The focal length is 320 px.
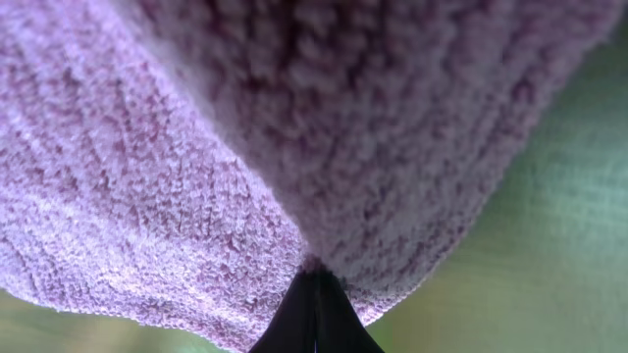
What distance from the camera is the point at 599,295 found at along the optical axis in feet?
0.32

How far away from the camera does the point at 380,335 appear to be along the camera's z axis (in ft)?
0.45

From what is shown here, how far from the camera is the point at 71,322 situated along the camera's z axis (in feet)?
0.59

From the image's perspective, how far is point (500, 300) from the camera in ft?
0.36

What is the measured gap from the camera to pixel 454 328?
0.13 m

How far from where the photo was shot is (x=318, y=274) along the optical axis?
0.09m

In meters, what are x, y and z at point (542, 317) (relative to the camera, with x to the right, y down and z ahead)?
(0.081, 0.050, 0.111)

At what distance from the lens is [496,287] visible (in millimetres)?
107

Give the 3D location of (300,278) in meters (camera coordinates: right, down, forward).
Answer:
(-0.003, 0.027, 0.083)

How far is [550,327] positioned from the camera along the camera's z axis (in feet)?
0.37

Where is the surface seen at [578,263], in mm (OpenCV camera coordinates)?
(78, 26, 92)

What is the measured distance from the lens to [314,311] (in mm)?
71
